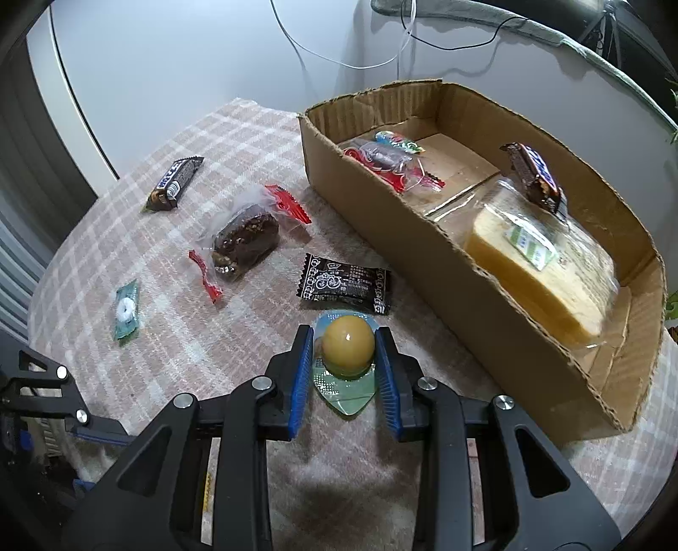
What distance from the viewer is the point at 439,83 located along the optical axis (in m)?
0.191

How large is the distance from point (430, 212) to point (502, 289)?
10.9cm

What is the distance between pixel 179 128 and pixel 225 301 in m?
0.336

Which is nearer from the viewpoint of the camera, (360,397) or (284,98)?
(360,397)

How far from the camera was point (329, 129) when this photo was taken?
0.175 meters

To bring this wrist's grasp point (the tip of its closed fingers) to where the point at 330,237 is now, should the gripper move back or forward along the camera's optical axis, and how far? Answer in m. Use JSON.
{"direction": "forward", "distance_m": 0.044}

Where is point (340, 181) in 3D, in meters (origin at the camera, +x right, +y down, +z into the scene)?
(0.000, -0.049, 0.142)

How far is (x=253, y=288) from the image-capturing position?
0.510ft

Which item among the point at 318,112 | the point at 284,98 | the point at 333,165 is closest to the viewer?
the point at 333,165

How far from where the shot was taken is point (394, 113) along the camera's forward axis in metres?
0.198

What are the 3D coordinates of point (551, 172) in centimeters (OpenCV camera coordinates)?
(18.0, -8.2, 15.8)

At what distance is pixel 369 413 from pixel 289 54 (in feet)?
1.855

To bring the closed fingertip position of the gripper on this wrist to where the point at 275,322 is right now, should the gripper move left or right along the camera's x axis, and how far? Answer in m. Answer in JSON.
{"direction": "left", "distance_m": 0.038}

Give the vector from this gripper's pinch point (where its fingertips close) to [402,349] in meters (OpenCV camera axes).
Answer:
(0.032, 0.007, 0.003)

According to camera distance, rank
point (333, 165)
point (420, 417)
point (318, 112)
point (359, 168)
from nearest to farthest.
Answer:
point (420, 417) < point (359, 168) < point (333, 165) < point (318, 112)

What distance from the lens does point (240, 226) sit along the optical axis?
150 millimetres

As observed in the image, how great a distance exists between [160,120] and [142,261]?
0.859 feet

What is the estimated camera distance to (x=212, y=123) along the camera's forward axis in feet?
0.966

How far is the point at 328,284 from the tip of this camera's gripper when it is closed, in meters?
0.032

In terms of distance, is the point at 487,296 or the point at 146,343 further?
the point at 146,343

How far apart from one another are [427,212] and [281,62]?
444mm

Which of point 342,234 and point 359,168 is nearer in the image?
point 359,168

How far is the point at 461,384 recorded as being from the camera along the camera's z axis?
11.8 cm

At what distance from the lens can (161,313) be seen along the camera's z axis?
0.146 m

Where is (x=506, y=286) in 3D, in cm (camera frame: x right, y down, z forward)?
(8.9, 1.0, 12.0)

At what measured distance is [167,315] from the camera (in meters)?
0.145

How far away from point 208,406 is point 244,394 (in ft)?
0.047
